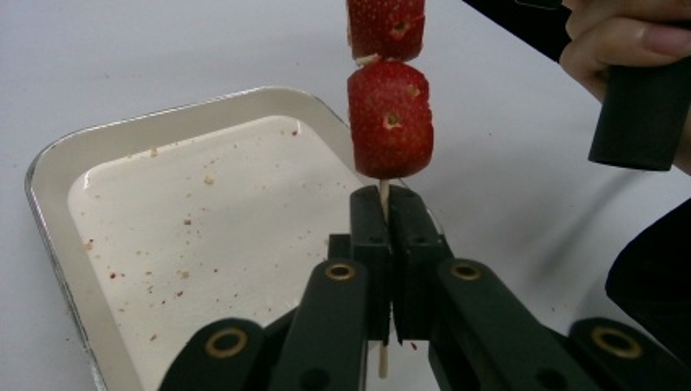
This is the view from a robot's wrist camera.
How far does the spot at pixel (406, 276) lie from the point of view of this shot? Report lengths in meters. 0.075 m.
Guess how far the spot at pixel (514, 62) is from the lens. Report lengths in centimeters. 37.3 cm.
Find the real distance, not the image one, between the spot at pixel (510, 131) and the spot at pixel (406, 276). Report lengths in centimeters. 25.3 cm.
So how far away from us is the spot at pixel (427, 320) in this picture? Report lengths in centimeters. 7.7 cm.
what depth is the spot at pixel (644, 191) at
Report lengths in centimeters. 27.2 cm.
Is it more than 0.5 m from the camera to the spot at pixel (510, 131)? No.
